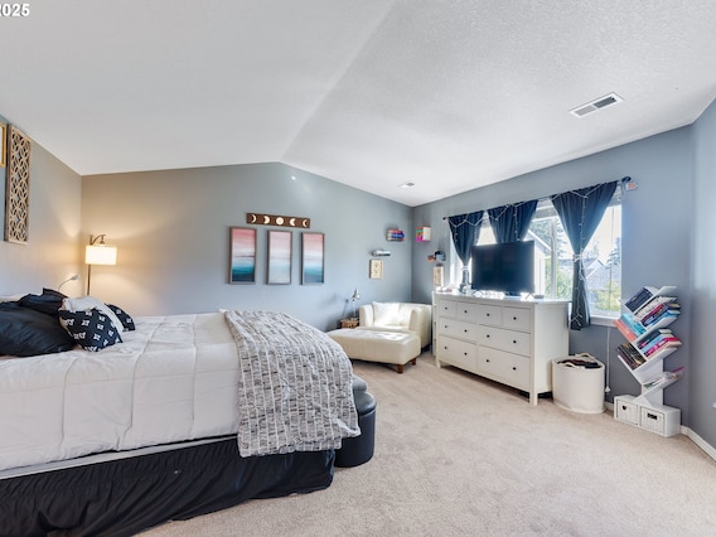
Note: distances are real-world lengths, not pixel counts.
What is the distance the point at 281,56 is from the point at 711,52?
262cm

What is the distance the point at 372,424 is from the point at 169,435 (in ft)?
3.77

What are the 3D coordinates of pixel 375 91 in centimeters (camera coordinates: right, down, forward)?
(15, -147, 285)

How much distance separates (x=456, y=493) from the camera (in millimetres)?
1893

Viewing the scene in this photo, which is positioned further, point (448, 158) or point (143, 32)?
point (448, 158)

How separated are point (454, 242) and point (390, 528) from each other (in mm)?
4018

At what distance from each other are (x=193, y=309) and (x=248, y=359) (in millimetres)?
3141

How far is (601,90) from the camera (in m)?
2.30

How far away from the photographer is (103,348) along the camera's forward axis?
79.9 inches

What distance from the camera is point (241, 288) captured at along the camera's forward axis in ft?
16.0

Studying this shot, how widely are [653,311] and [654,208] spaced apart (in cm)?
91

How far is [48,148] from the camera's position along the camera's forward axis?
3330 millimetres

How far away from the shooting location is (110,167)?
409 centimetres

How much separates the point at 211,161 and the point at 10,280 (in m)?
2.42

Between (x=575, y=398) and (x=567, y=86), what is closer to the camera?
(x=567, y=86)

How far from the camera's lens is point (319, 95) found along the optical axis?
9.98 feet

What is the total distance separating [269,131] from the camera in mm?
3788

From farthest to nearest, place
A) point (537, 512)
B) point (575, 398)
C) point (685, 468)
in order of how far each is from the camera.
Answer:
point (575, 398) → point (685, 468) → point (537, 512)

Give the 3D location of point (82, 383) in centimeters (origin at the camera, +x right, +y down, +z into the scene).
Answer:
(-126, 53, 166)

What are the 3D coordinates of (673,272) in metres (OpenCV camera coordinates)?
(2.59, 0.04, 2.69)

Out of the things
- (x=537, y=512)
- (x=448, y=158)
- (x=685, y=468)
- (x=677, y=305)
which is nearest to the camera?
(x=537, y=512)

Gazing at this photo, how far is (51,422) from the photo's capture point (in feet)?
5.28

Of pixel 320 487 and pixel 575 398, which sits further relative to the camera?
pixel 575 398
